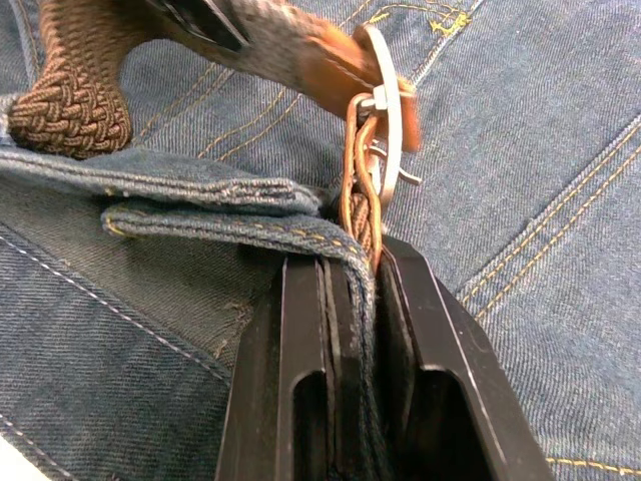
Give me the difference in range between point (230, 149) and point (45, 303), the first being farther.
30 mm
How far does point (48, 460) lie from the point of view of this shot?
95 mm
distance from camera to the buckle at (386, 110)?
90 mm
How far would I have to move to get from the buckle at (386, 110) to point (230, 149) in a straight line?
67 mm
